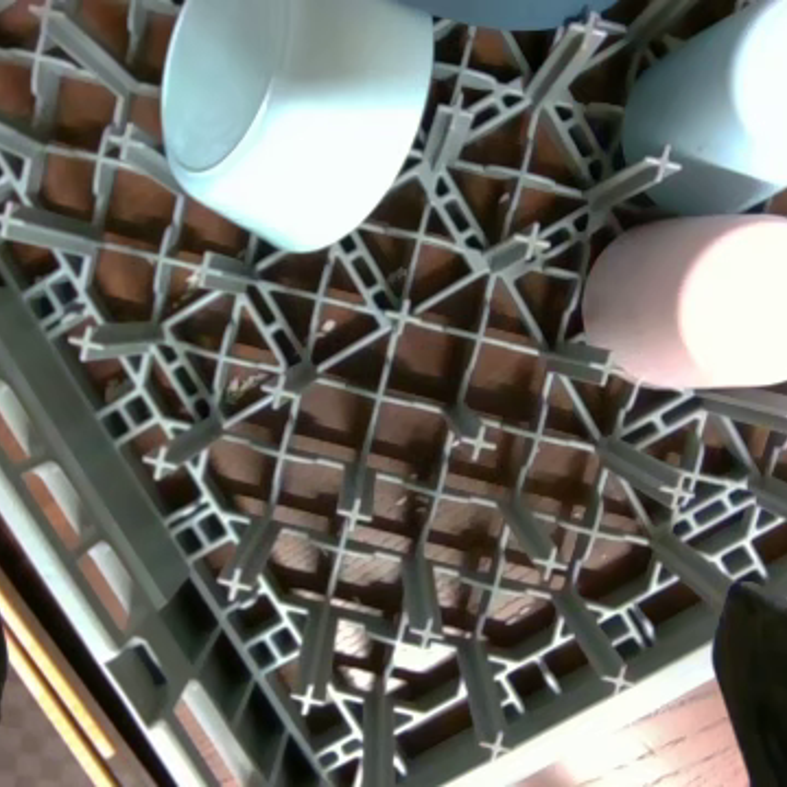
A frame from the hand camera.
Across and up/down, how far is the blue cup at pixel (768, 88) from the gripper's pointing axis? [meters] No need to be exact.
The in-plane displacement from the gripper axis to the blue cup at pixel (768, 88) amounts to 0.14 meters to the right and 0.07 meters up.

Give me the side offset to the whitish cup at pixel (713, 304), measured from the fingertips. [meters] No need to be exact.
Measured sideways from the fingers, the position of the whitish cup at pixel (713, 304) is 0.12 meters to the right.

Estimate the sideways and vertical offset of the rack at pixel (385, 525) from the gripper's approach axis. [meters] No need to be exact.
The in-plane displacement from the gripper axis to the rack at pixel (385, 525) amounts to 0.01 meters to the right and 0.14 meters down.

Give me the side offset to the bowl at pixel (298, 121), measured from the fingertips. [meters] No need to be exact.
Measured sideways from the fingers, the position of the bowl is 0.02 meters to the left.

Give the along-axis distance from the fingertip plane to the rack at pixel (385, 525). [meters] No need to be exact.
Moving straight along its axis, the tool tip reaches the level of the rack after 0.22 meters.

